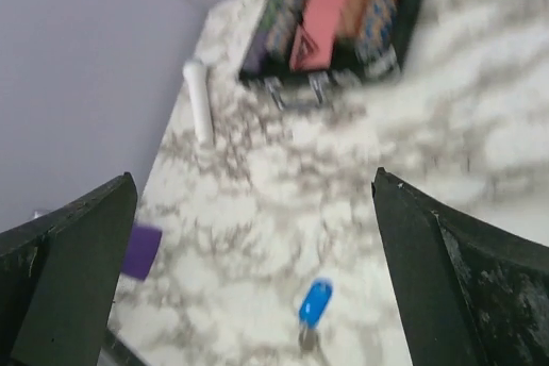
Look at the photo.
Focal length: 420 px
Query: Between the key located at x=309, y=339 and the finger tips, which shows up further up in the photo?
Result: the finger tips
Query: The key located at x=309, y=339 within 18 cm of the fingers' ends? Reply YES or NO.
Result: NO
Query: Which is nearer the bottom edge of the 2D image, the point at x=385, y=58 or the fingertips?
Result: the fingertips
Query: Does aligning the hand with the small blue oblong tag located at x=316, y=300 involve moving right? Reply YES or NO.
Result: YES
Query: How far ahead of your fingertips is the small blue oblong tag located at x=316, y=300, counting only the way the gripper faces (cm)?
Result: 5.5
